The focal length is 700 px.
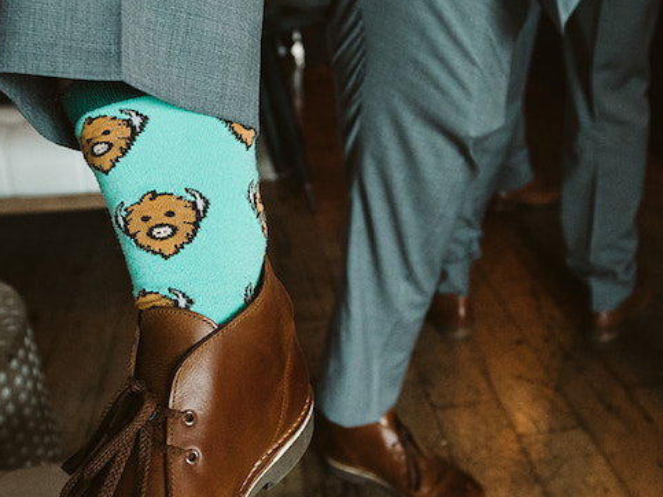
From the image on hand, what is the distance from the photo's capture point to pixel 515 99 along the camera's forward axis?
57.2 inches

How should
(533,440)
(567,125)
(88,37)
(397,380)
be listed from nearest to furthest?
(88,37), (397,380), (533,440), (567,125)

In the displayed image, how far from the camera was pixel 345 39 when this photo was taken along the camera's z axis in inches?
33.3

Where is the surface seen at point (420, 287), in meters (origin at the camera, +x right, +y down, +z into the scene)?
(0.12, 0.05, 0.90)

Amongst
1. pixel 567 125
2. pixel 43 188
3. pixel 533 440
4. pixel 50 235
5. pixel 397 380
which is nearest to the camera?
pixel 397 380

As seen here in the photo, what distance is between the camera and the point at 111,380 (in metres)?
1.39

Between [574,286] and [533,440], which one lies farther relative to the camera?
[574,286]

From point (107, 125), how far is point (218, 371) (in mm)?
181

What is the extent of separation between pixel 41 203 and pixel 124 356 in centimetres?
51

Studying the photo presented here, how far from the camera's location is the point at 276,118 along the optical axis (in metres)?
1.94

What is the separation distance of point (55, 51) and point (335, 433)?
740 millimetres

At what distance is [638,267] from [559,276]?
20cm

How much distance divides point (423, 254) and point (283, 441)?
383 mm

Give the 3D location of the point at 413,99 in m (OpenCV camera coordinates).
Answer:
(0.10, -0.17, 0.79)

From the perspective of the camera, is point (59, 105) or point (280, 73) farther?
point (280, 73)

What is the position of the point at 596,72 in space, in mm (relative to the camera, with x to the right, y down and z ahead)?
(506, -333, 1301)

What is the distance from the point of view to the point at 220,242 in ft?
1.70

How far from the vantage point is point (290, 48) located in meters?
2.29

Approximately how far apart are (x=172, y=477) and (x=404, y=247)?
0.47 metres

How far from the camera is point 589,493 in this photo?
105cm

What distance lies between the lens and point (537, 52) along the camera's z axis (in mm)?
3281

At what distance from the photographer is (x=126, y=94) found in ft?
1.53

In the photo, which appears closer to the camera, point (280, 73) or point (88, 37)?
point (88, 37)
